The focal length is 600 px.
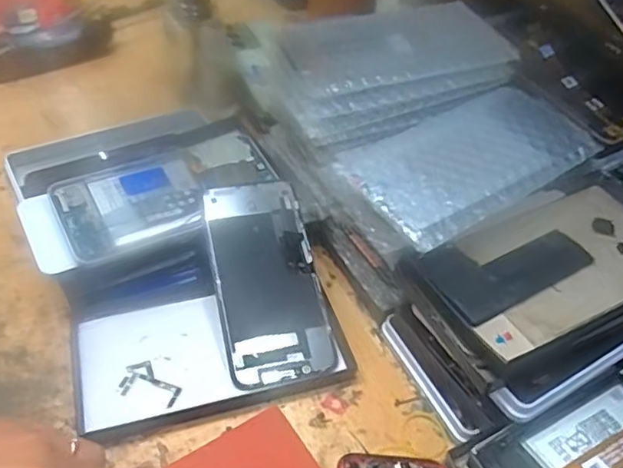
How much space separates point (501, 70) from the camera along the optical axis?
440mm

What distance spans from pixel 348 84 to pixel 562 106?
0.151 m

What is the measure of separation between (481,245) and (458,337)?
2.61 inches

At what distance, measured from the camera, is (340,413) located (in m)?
0.381

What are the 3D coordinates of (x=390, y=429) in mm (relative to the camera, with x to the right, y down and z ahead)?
(50, 122, 375)

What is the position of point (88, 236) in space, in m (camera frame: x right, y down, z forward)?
(-0.151, 0.002, 0.407)

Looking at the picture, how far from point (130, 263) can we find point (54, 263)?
0.049 meters

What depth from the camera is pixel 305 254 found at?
42.1cm

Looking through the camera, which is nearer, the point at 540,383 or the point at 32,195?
the point at 540,383

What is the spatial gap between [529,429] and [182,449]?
202 millimetres

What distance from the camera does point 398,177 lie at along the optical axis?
37.3 centimetres

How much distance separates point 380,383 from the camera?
1.297 ft

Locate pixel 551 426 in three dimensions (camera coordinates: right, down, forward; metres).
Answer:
(0.138, 0.111, 0.345)

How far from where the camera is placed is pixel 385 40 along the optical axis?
43.6 centimetres

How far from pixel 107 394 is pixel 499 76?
1.141ft

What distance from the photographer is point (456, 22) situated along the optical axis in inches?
18.28

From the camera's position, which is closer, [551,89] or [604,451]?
[604,451]

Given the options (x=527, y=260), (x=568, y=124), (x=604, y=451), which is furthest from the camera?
(x=568, y=124)

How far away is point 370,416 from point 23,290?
0.258 metres

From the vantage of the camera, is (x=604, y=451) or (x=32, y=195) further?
(x=32, y=195)

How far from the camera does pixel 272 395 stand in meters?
0.382

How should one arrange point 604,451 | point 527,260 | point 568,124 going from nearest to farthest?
1. point 604,451
2. point 527,260
3. point 568,124

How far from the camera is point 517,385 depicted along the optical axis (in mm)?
337
